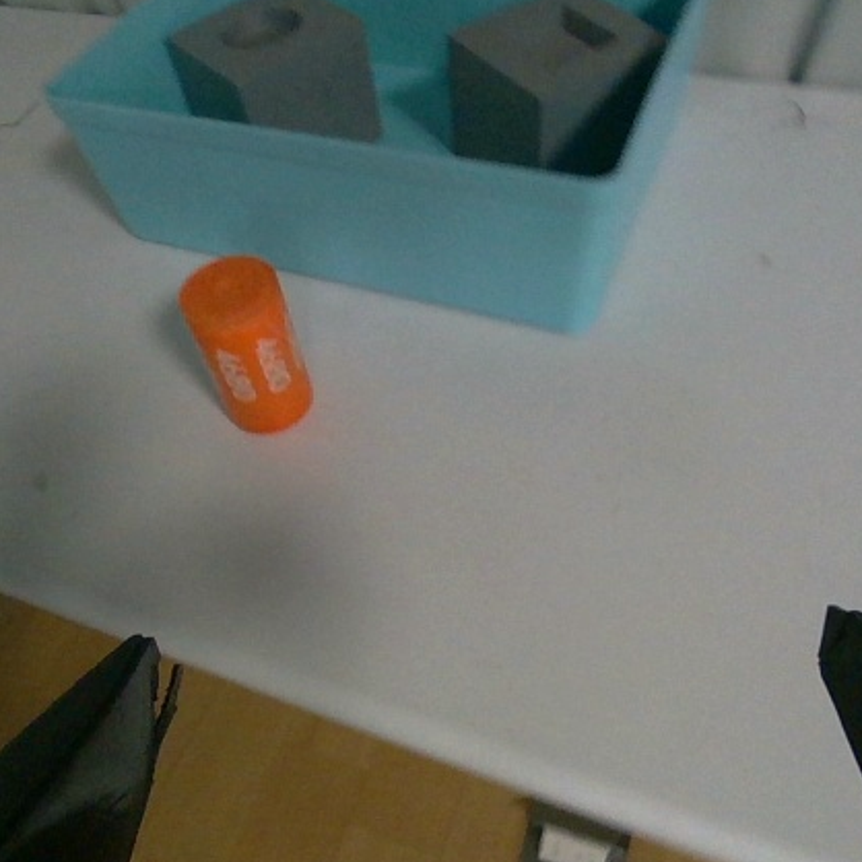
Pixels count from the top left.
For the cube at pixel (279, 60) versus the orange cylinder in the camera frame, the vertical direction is up.
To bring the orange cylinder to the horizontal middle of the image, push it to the right.
